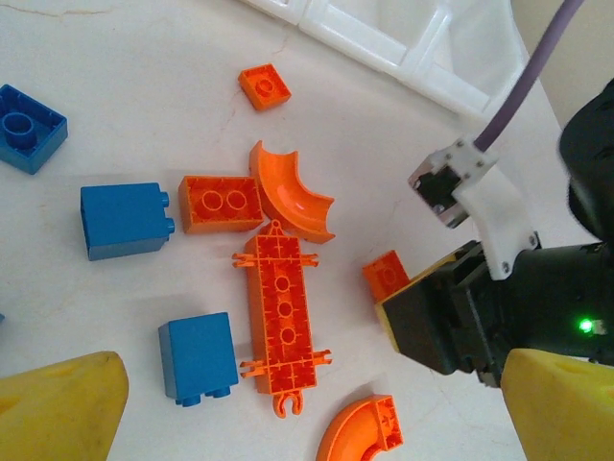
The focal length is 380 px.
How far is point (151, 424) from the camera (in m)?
0.20
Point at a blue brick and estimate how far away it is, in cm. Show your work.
Location: (33, 130)
Opposite edges: (6, 162), (39, 103)
Size in the image = √((39 - 6)² + (162 - 103)²) = 68 px
Physical size ≈ 3.5 cm
Distance from the camera = focal length × physical size / size in the image = 380 × 3.5 / 68 = 19.6 cm
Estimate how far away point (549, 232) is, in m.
0.47
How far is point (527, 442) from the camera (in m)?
0.08
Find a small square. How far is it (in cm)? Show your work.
Location: (263, 85)
Opposite edges: (252, 68), (276, 105)
Size in the image = √((276 - 252)² + (105 - 68)²) = 44 px
Physical size ≈ 3.5 cm
Distance from the camera = focal length × physical size / size in the image = 380 × 3.5 / 44 = 30.2 cm
